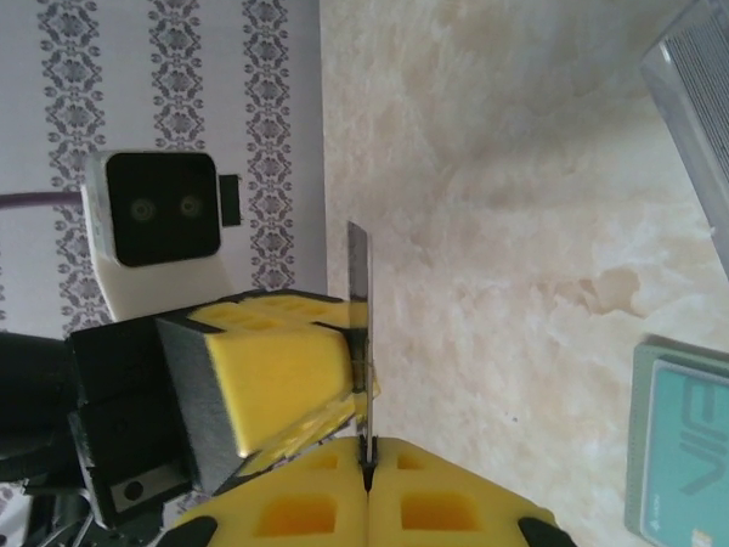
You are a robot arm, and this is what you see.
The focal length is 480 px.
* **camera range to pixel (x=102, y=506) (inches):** 6
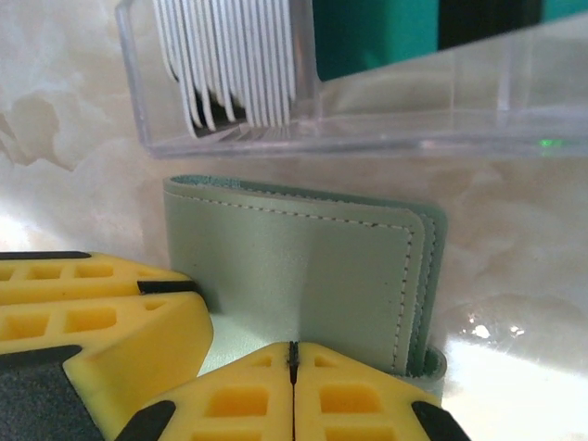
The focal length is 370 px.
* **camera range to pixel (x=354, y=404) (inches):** 3
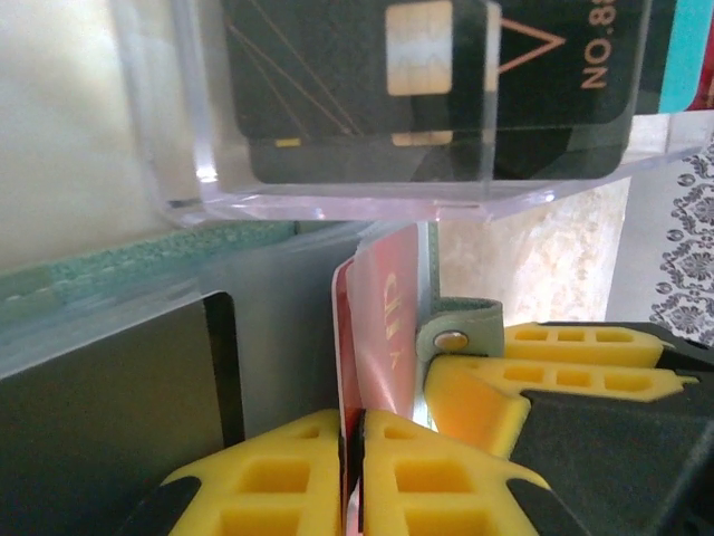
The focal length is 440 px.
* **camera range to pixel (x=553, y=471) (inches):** 4
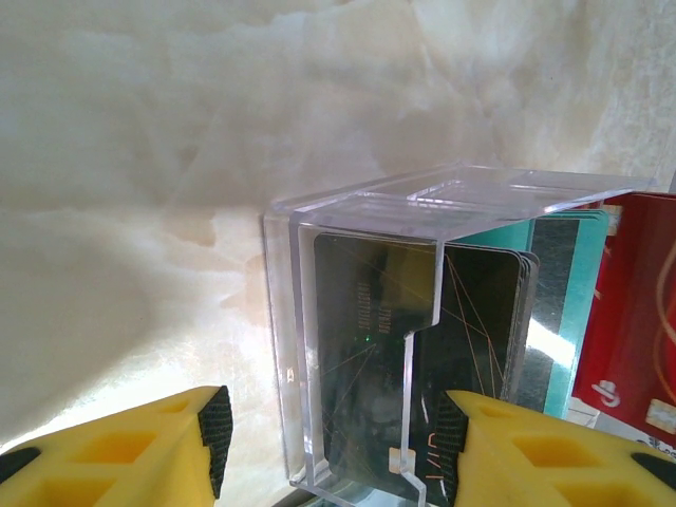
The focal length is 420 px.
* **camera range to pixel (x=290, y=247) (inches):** 5
